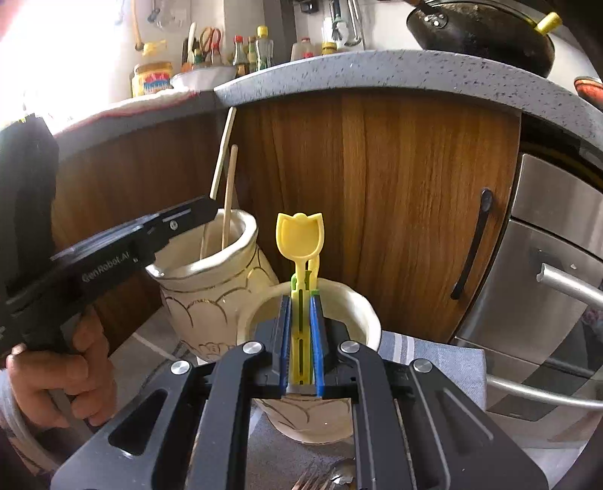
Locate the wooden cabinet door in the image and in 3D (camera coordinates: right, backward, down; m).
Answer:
(377, 188), at (0.100, -0.276, -0.075)

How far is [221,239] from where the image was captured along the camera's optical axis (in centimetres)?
17.5

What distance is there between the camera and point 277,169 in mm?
365

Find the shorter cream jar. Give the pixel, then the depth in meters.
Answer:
(358, 313), 0.131 meters

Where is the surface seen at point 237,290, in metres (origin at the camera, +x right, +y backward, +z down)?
(-0.037, -0.135, 0.026)

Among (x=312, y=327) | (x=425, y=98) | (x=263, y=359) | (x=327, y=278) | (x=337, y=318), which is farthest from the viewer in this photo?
(x=327, y=278)

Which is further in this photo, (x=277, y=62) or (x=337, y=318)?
(x=277, y=62)

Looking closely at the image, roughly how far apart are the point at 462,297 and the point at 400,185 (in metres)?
0.18

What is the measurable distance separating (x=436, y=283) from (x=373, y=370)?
27.1cm

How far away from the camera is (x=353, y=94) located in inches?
8.96

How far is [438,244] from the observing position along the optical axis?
25.5cm

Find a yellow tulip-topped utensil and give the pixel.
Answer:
(300,233)

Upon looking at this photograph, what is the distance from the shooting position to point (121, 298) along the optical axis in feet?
1.04

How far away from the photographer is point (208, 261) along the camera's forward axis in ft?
0.39

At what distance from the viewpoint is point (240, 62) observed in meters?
0.53

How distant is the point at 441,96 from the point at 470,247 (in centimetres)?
17.6

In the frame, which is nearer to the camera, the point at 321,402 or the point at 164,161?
the point at 321,402

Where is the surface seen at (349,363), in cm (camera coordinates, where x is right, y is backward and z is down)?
(1.8, -7.5, 4.2)

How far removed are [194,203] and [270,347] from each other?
0.11 metres

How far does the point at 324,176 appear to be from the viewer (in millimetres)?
318

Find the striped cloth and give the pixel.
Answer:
[433, 358]
